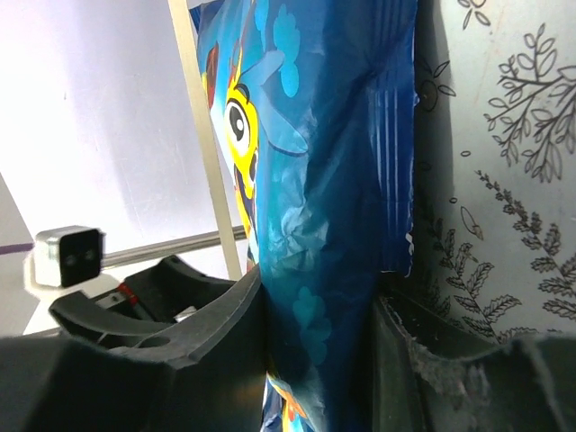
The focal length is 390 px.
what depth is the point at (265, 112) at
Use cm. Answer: around 10.1 cm
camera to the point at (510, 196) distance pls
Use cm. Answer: around 7.5 cm
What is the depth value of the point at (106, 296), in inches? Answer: around 11.6 in
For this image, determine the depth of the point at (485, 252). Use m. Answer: around 0.086 m
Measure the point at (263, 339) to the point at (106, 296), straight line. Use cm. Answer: around 22.5 cm
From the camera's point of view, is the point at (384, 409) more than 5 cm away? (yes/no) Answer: yes
